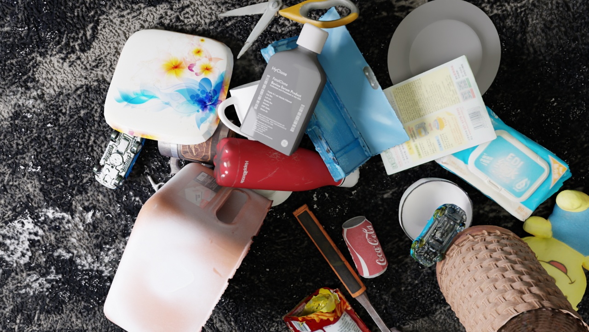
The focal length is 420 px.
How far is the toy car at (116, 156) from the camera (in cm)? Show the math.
Edges: (130, 135), (104, 186)
Real size across the view: about 9.8 cm
Size in the image = sqrt((130 - 104)^2 + (186 - 135)^2) = 57 px
Distance from the camera = focal length * real size / size in the image = 420 * 9.8 / 57 = 72.2 cm
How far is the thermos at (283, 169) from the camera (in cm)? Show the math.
Edges: (213, 161), (359, 175)
Real size across the view: about 22.9 cm
Size in the image = sqrt((359 - 213)^2 + (175 - 161)^2) = 147 px
Distance from the camera = focal length * real size / size in the image = 420 * 22.9 / 147 = 65.4 cm
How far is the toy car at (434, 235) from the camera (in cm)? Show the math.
Edges: (459, 206), (418, 262)
Real size across the view: about 10.7 cm
Size in the image = sqrt((459 - 418)^2 + (262 - 206)^2) = 69 px
Distance from the camera = focal length * real size / size in the image = 420 * 10.7 / 69 = 65.1 cm
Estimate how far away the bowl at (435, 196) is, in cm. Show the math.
Edges: (398, 208), (472, 208)
Real size across the view: about 12.2 cm
Size in the image = 472 - 398 = 74 px
Distance from the camera = focal length * real size / size in the image = 420 * 12.2 / 74 = 69.2 cm
